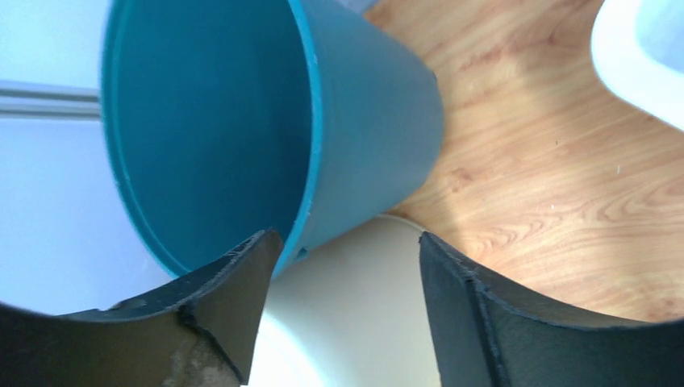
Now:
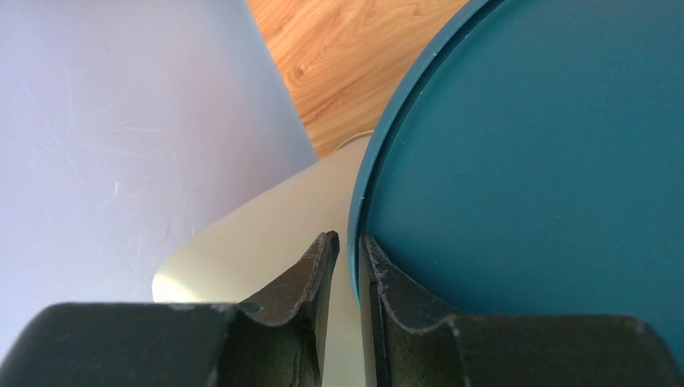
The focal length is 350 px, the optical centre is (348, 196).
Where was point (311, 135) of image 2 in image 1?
hidden
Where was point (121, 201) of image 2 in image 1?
[147, 275]
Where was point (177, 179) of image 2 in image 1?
hidden
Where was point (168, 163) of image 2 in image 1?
hidden
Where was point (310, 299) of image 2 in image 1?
on the gripper
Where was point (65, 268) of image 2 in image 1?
hidden
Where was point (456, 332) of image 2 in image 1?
on the gripper
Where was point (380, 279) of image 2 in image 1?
on the gripper
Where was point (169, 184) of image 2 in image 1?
hidden
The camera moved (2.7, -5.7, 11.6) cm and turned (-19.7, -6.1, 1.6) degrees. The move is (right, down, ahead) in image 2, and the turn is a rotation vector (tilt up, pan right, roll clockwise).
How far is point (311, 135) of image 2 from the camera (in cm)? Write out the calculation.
Same point in image 1: hidden, so can't triangulate
Depth: about 44.6 cm
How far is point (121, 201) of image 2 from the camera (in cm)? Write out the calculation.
Same point in image 1: (147, 275)
Lens distortion: small
Corrected for the turn = (147, 275) rotated by (19.7, 6.1, -1.6) degrees = (198, 157)
Disparity in x = 198 - 121 = 77 px
Pixels from centre = 198 - 348 = -150 px
Depth = (focal length * move right - pixels from centre * move ahead) / disparity = (350 * 2.7 - (-150) * 11.6) / 77 = (945 - (-1740)) / 77 = 2685 / 77 = 34.9 cm
